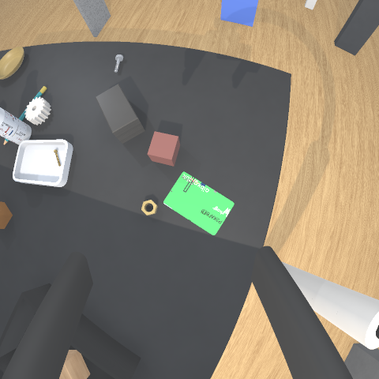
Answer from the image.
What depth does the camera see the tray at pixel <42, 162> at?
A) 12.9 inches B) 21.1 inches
A) 12.9 inches
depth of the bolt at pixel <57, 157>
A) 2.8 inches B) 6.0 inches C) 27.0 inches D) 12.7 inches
D) 12.7 inches
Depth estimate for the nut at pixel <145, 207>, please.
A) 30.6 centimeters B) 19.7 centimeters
A) 30.6 centimeters
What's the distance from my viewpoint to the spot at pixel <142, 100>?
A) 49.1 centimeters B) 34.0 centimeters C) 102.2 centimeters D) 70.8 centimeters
B) 34.0 centimeters
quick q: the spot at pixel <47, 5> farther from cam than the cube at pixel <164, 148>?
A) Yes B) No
A) Yes
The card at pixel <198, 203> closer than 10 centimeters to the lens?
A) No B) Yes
A) No
